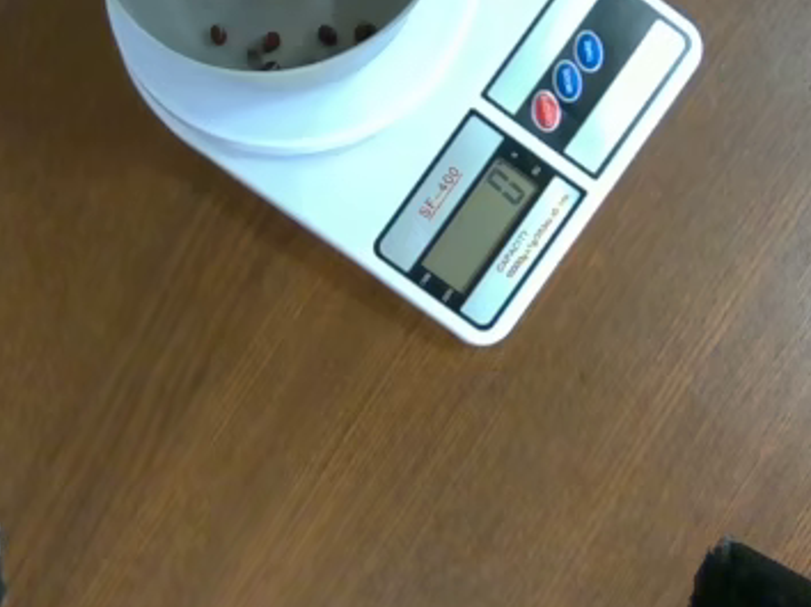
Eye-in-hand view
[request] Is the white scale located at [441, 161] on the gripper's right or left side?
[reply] Relative to the gripper, the white scale is on the right.
